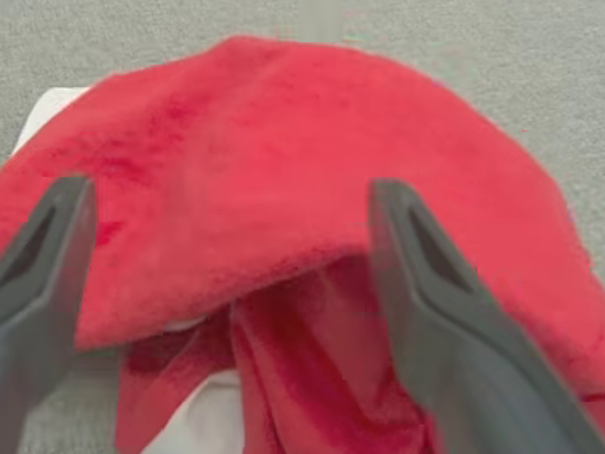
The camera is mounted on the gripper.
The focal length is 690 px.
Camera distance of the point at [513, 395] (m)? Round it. 0.08 m
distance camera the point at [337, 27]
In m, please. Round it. 0.34 m
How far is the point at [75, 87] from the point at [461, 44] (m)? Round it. 0.19 m
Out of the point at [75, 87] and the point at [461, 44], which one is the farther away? the point at [461, 44]
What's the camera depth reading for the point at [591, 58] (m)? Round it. 0.36 m
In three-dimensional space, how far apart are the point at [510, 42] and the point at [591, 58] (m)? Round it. 0.04 m
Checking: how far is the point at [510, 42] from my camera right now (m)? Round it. 0.36 m
